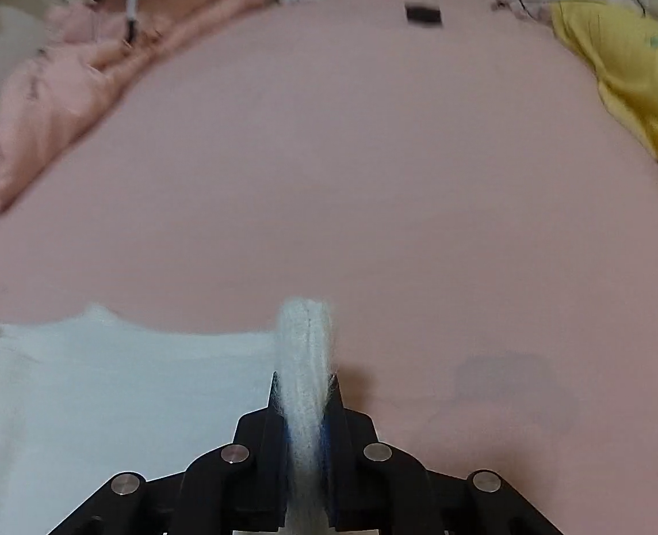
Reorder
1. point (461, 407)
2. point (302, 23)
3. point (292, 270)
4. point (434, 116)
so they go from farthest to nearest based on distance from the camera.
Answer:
point (302, 23) → point (434, 116) → point (292, 270) → point (461, 407)

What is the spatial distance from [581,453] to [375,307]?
137mm

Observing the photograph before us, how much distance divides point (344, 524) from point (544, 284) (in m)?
0.178

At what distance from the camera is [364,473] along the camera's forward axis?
7.0 centimetres

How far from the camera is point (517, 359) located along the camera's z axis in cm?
15.8

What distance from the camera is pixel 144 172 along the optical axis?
33.5cm

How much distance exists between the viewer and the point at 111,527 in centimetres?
4.3

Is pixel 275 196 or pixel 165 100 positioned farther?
pixel 165 100

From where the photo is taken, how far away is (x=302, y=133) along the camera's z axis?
1.027ft

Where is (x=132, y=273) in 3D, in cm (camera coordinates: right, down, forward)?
(-14.9, 0.3, 24.1)

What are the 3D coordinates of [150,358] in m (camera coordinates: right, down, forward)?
(-0.101, 0.051, 0.179)

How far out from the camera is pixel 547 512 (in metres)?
0.108

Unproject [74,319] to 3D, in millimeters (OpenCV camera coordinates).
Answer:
(-192, 37, 216)

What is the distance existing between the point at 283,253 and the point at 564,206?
0.205m

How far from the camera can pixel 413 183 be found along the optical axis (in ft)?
0.809

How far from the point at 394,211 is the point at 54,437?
0.892ft

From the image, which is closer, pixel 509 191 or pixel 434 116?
pixel 509 191

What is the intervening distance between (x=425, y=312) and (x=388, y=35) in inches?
19.74

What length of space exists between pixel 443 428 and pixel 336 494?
100mm

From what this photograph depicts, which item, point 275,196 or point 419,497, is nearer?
point 419,497

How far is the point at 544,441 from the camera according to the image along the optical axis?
0.425 feet

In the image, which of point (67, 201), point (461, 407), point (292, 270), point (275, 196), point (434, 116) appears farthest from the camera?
point (67, 201)

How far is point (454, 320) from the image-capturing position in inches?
7.01
